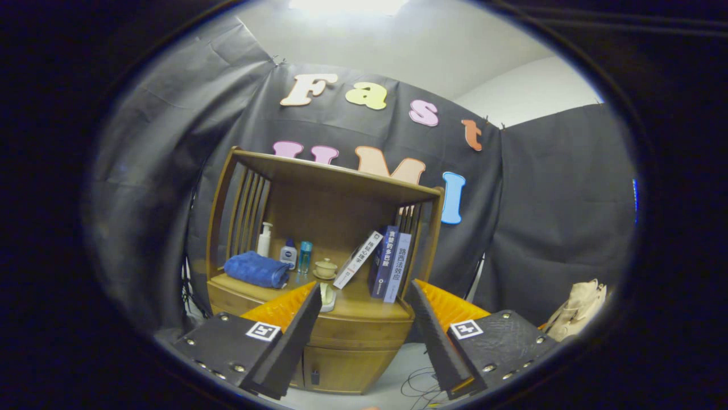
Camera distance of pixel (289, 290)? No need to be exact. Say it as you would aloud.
Forty-six centimetres
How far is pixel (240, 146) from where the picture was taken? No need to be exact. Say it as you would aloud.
Sixty-seven centimetres
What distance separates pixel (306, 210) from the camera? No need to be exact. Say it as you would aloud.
Seventy-three centimetres
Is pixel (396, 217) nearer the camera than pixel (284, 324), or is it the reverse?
Pixel (284, 324)
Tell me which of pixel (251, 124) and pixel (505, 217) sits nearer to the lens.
Pixel (251, 124)
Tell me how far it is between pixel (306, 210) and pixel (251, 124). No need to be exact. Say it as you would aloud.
Fifty-eight centimetres
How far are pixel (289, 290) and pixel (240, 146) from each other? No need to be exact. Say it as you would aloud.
Seventy-four centimetres
